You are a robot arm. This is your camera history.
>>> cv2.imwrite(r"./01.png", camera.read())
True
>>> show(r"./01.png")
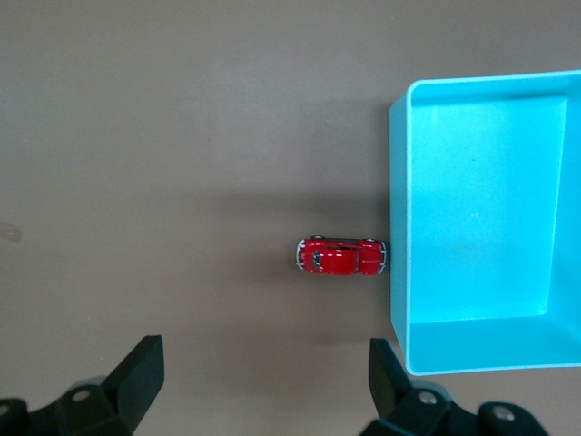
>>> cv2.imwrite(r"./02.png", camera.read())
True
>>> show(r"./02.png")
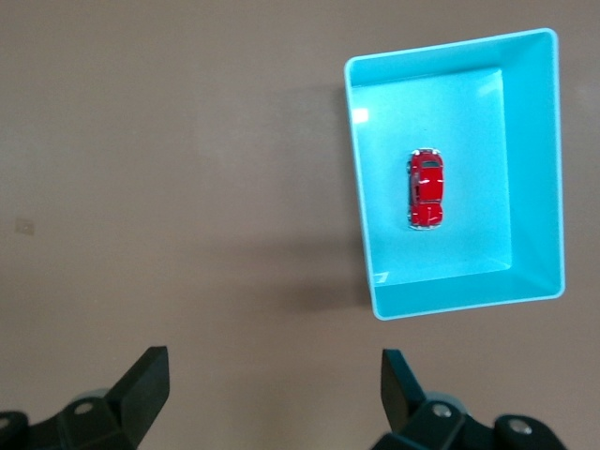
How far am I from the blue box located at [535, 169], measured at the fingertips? About 44.9 cm
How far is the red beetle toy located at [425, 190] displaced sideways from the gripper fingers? 18.1 cm right
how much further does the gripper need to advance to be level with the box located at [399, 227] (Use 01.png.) About 24.3 cm
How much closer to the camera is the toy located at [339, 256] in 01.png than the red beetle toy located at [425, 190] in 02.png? 6.5 cm
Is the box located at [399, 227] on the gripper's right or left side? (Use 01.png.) Right
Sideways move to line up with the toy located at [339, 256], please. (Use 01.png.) 7.1 cm right
